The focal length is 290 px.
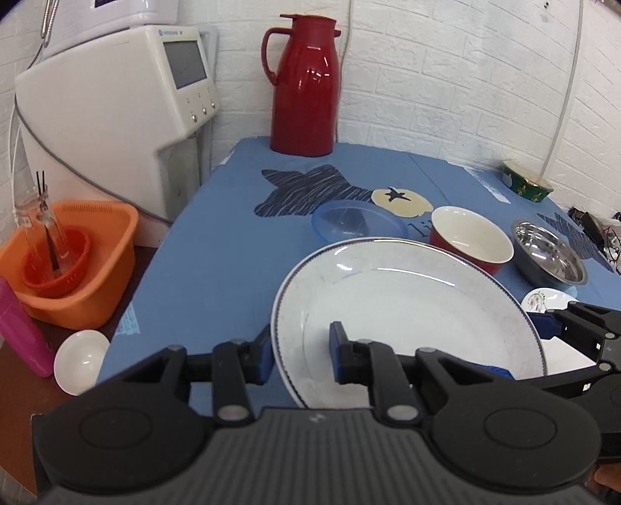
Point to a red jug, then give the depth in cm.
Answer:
(305, 86), 48.4 cm

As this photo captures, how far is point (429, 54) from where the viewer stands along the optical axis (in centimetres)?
51.9

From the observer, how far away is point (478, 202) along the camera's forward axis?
506mm

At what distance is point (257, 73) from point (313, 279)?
1.912ft

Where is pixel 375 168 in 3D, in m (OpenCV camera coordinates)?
(0.108, -0.177, 0.550)

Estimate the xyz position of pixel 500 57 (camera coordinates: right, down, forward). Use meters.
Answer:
(0.457, -0.510, 0.495)

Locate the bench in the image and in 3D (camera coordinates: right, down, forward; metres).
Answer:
(217, 249), at (-0.114, -0.010, 0.308)

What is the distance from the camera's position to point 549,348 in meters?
0.237

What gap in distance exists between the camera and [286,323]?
149mm

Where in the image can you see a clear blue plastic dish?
(359,223)

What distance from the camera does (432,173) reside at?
58.6 cm

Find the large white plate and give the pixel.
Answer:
(408, 311)

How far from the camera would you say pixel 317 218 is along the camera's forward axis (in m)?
0.305

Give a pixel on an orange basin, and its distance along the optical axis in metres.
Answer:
[106,285], 0.361 metres

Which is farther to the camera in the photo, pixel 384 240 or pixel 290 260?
pixel 290 260

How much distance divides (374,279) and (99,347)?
410 mm

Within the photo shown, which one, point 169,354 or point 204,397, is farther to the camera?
point 204,397

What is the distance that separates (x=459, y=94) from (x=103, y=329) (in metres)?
0.901

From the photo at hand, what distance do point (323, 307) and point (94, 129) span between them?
0.532 m

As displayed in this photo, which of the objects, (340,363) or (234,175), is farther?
(234,175)

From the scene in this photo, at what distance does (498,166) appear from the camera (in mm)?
697

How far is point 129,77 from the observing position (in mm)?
326
